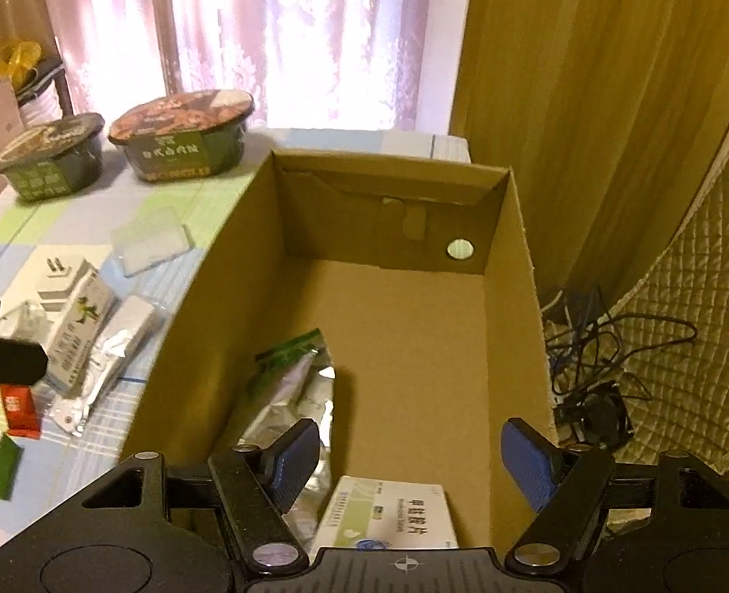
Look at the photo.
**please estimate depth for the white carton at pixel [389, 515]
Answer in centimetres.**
I'd say 23.6 cm.

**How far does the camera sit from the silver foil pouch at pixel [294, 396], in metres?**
The camera is 0.291 m from the silver foil pouch at pixel [294, 396].

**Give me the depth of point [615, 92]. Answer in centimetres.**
It's 55.5 cm away.

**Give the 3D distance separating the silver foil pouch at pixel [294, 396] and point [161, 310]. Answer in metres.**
Close to 0.206 m.

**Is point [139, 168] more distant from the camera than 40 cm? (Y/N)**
Y

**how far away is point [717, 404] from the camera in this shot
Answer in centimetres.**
47.5 cm.

